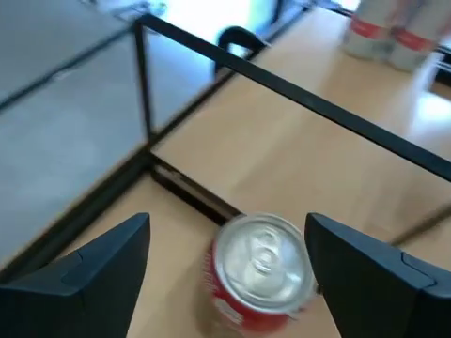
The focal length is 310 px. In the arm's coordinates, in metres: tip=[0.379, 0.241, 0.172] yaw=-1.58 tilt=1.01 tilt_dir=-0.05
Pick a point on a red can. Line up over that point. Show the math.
Red can: at (261, 263)
Where the gripper would land: (211, 279)
Error right in the picture ~ 0.025 m
Error up in the picture ~ 0.007 m
Picture right, in the arm's axes = (cos(yaw), sin(yaw)) = (cos(-1.58), sin(-1.58)) = (-0.009, -1.000)
Picture up, in the arm's axes = (-sin(yaw), cos(yaw)) = (1.000, -0.009)
Move = error right * picture right + error up * picture up = 0.025 * (-0.009, -1.000) + 0.007 * (1.000, -0.009) = (0.007, -0.025) m
Goal = tip + move = (0.379, 0.241) + (0.007, -0.025) = (0.386, 0.216) m
Length of the move = sqrt(0.007**2 + (-0.025)**2) = 0.026 m
Lined up before the move (within 0.02 m)? 0.026 >= 0.02, so no
